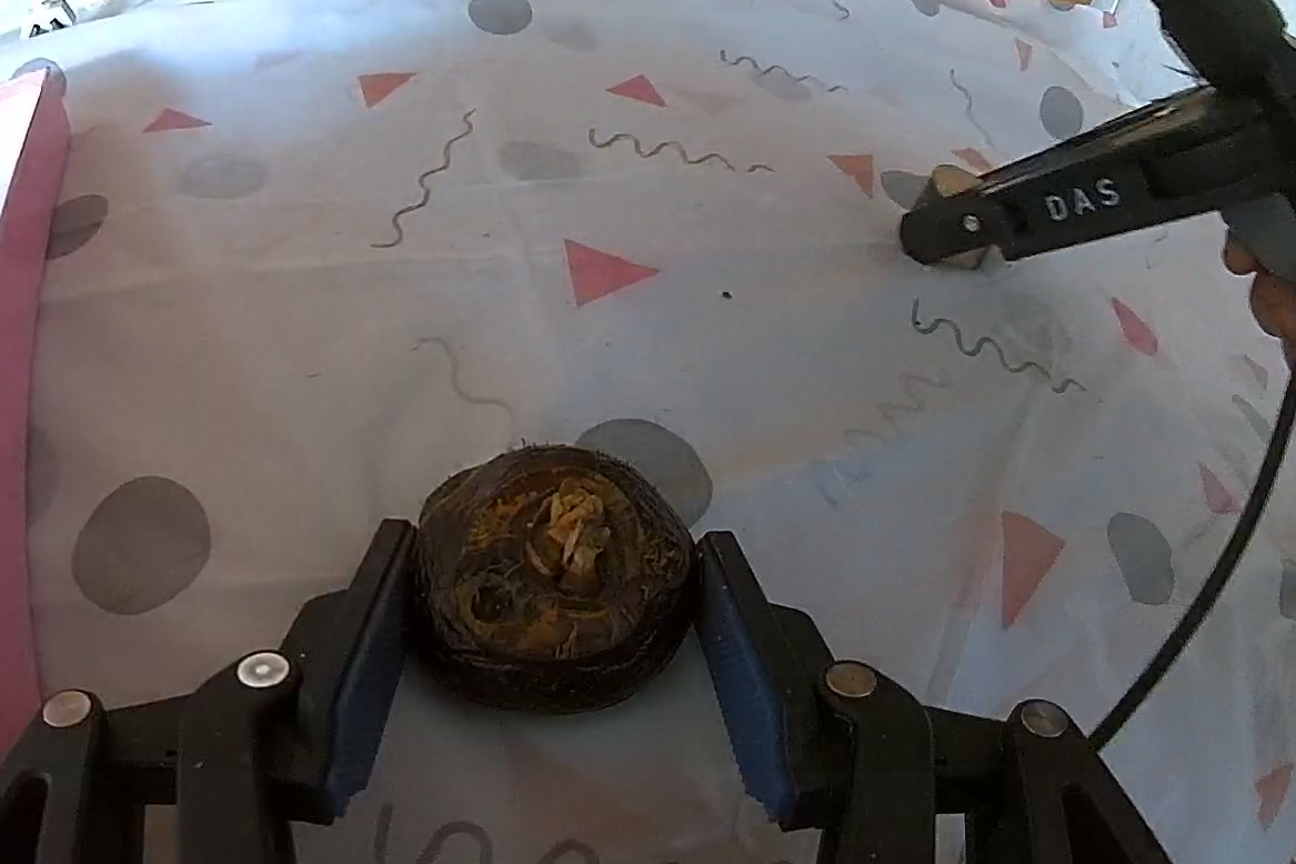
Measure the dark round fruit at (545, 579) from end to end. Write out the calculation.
Physical span ≈ 4.5 cm
Opposite edges: (415, 579), (695, 579)
Apparent span = 695 - 415 = 280 px
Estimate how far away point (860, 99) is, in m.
0.304
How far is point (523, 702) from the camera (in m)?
0.097
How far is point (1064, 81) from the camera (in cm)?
37.9
